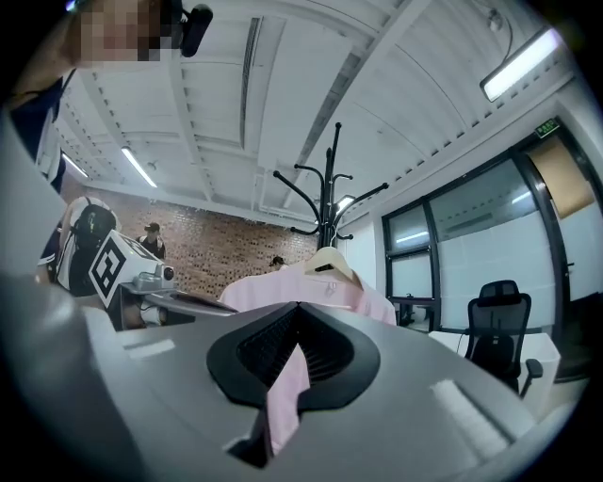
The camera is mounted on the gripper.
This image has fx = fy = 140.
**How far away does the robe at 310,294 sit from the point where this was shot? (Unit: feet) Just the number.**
1.0

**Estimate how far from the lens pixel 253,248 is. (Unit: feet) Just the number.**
10.2

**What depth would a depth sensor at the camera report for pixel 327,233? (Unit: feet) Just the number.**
1.4

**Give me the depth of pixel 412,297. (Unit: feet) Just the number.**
6.1

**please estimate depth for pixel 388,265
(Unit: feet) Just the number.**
8.0

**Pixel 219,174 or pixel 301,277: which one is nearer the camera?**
pixel 301,277

